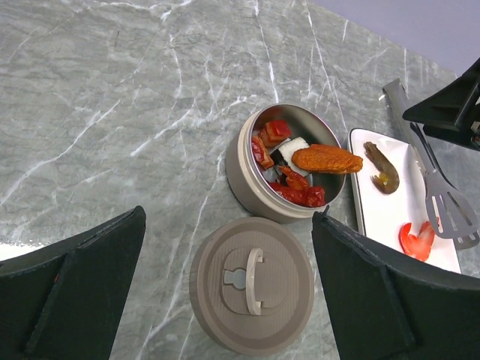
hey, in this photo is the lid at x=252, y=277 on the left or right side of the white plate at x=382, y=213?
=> Left
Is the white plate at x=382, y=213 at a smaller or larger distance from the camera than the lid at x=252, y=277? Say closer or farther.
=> Farther
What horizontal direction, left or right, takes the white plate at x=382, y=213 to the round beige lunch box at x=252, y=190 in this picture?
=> Left
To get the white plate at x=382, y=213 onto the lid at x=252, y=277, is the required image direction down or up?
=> Down
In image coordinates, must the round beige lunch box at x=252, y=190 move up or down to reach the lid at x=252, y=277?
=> Down
